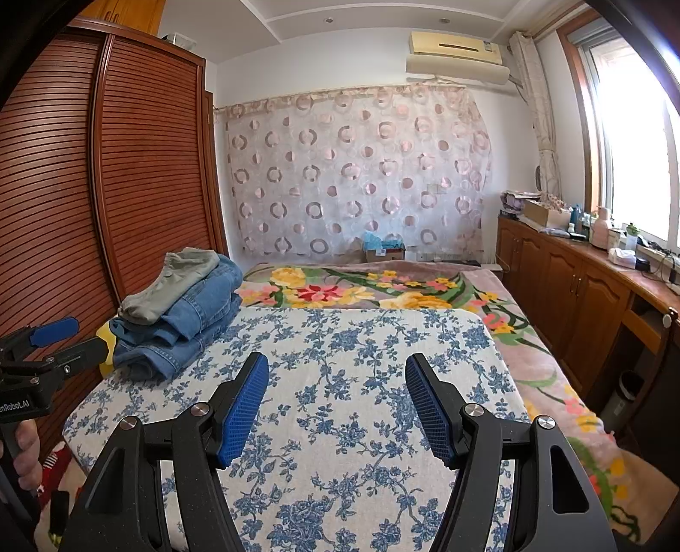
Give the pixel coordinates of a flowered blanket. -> x=360, y=290
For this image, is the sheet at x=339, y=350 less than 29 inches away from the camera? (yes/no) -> yes
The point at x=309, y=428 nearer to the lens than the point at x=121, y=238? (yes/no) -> yes
